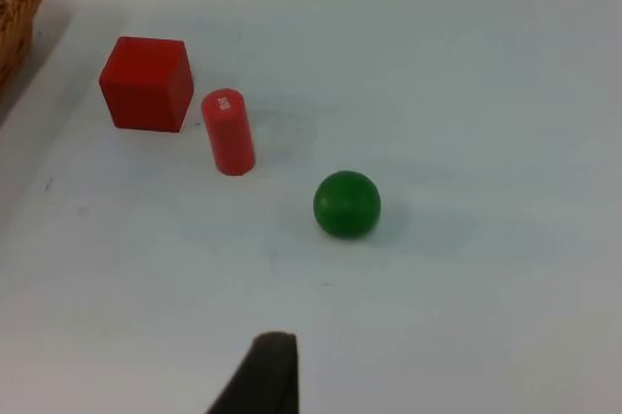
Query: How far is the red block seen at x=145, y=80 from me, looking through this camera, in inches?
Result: 19.7 inches.
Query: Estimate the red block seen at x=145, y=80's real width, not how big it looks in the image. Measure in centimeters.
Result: 7.0 centimeters.
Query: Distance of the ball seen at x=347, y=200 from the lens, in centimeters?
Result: 44.4 centimeters.
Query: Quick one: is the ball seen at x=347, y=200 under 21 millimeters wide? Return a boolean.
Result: False
